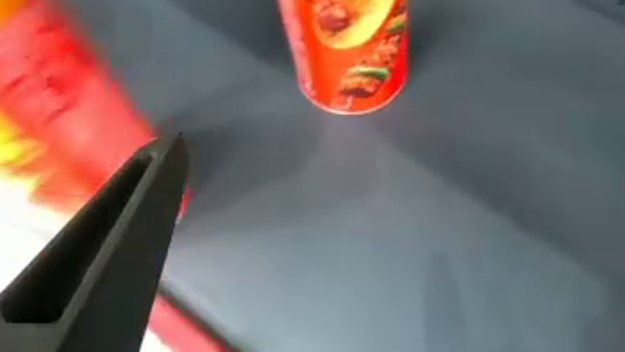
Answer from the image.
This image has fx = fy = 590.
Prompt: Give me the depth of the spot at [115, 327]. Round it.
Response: Depth: 4 inches.

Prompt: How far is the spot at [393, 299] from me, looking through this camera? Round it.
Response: The camera is 12 inches from the spot at [393, 299].

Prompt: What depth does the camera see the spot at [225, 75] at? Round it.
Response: Roughly 15 inches from the viewpoint.

